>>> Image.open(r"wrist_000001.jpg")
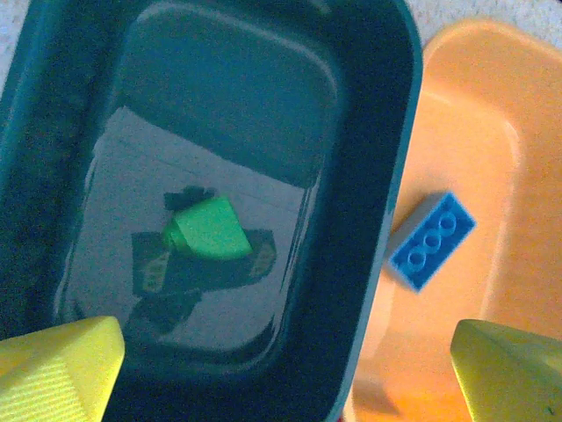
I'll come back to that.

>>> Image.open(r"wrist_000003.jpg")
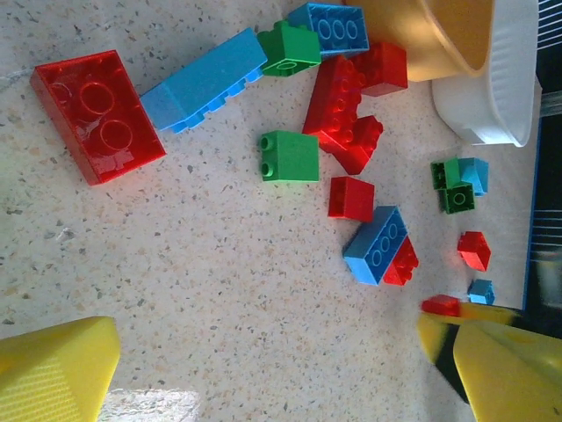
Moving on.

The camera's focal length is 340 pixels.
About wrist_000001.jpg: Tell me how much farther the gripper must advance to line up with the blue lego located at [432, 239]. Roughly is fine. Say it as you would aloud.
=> Thirteen centimetres.
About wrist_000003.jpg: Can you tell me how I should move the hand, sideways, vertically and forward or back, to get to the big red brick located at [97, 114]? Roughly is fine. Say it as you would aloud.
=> Left: eight centimetres, up: four centimetres, forward: seven centimetres.
